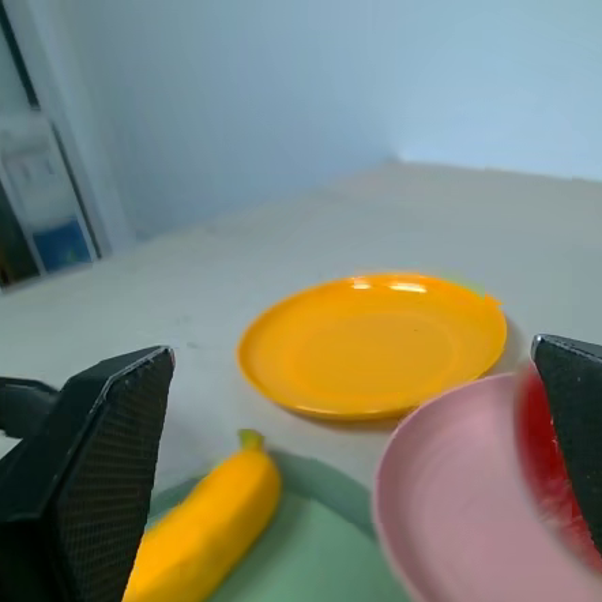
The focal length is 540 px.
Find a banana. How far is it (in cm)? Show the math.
Pixel: (184, 557)
Edge pixels: (159, 523), (221, 582)
Span in pixels = sqrt((221 - 159)^2 + (582 - 523)^2) = 86 px
Actual span ≈ 3.7 cm
Distance from the camera = focal length * actual span / span in pixels = 540 * 3.7 / 86 = 23.2 cm
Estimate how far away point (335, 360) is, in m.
0.39
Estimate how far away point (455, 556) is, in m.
0.23
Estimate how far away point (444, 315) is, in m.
0.41
